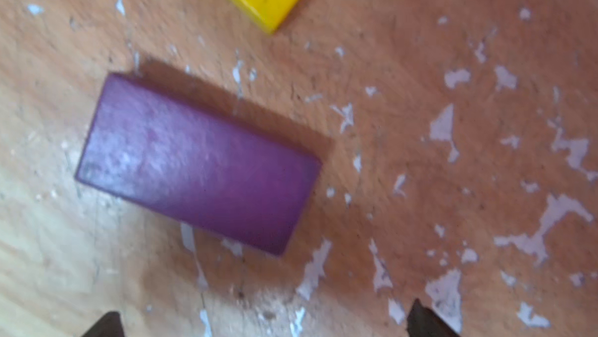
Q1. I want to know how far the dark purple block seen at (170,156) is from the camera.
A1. 3.4 inches

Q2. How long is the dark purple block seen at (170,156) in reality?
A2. 2.3 inches

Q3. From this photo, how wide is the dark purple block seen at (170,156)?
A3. 1.1 inches

